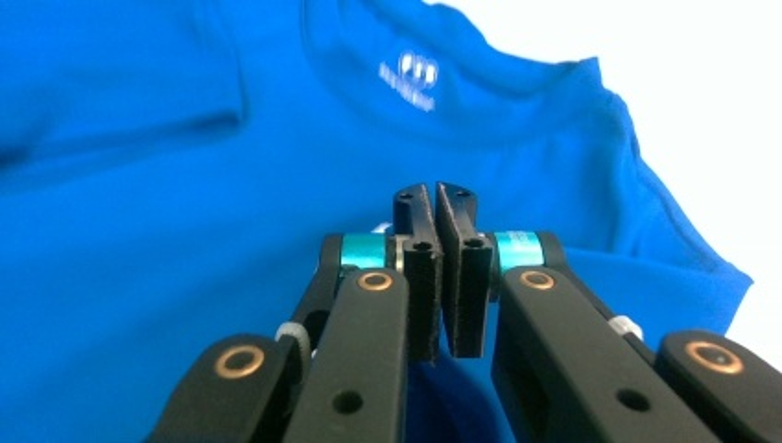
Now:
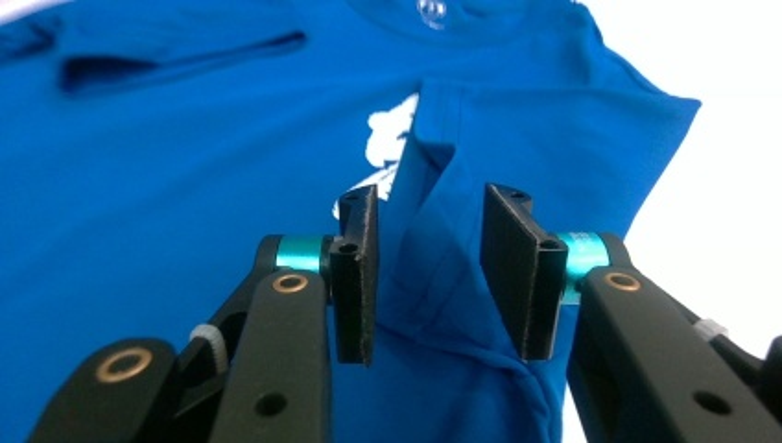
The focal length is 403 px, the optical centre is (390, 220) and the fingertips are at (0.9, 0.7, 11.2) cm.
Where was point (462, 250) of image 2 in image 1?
out of view
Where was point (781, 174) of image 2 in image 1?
out of view
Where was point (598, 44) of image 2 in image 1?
[633, 161]
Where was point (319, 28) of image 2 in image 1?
[265, 99]
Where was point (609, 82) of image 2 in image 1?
[645, 232]
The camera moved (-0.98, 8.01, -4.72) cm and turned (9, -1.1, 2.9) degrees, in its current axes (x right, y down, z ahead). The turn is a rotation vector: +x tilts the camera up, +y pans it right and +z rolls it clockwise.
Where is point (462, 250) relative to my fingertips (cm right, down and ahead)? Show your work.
In image 1: out of view, so can't triangulate
Depth by eye ≈ 12.1 cm
Right of the camera = (x - centre x) × depth / focal length = (462 - 390) × 12.1 / 403 = 2.2 cm
Down from the camera = (y - centre y) × depth / focal length = (250 - 220) × 12.1 / 403 = 0.9 cm
From the fingertips = (right, down, depth) - fingertips = (2.2, 0.9, 12.1) - (0.9, 0.7, 11.2) = (1.3, 0.2, 0.9) cm
If I closed now, would that point be between the fingertips? maybe
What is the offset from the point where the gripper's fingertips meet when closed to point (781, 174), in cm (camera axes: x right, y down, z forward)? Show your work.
In image 1: out of view, so can't triangulate
Depth by eye ≈ 15.7 cm
Right of the camera ≈ 15.4 cm
Down from the camera ≈ -1.8 cm
From the fingertips = (right, down, depth) - fingertips = (15.4, -1.8, 15.7) - (0.9, 0.7, 11.2) = (14.5, -2.5, 4.5) cm
If I closed now, would that point be between the fingertips? no
